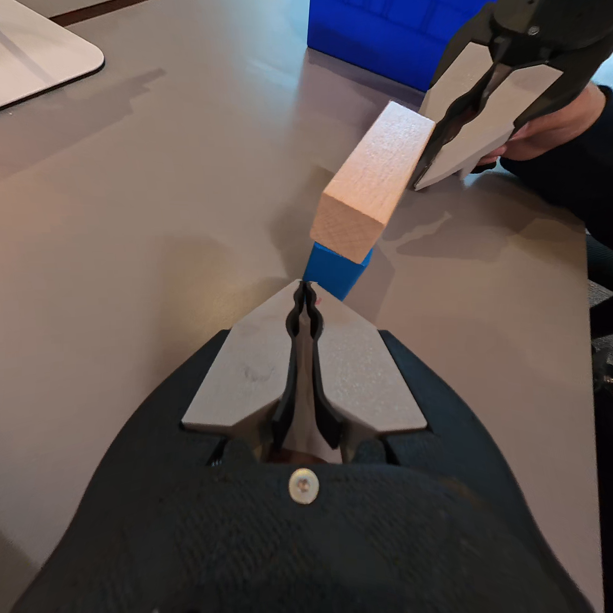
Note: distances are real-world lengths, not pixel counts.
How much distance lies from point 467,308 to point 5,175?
35.6 cm

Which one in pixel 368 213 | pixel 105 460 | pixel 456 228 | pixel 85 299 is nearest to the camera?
pixel 105 460

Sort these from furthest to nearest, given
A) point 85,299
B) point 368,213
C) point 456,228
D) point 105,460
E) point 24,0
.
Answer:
1. point 24,0
2. point 456,228
3. point 85,299
4. point 368,213
5. point 105,460

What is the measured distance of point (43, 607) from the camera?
3.9 centimetres

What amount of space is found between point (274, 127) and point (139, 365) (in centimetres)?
24.9

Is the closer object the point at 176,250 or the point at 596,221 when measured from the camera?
the point at 176,250

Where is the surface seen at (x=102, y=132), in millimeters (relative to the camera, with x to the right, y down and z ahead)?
(-170, -146, 215)

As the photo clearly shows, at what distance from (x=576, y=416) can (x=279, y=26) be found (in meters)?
0.543

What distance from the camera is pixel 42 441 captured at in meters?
0.125

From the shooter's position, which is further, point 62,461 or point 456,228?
point 456,228

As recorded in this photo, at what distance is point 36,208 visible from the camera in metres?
0.176

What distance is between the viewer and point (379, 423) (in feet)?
0.214

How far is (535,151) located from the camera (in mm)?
251

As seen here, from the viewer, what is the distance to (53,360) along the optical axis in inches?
5.53

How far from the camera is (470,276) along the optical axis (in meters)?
0.223

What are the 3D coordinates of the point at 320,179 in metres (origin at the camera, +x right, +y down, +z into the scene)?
(0.013, -0.119, 0.240)

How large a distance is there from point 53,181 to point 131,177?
50 millimetres

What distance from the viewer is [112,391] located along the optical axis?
13.9 cm

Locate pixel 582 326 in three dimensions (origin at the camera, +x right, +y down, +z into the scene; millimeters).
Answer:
(238, 17, 222)

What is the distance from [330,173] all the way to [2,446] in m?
0.283

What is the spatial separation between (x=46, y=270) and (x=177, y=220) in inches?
3.31

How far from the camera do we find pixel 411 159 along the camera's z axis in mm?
124

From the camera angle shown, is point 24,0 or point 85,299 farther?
point 24,0
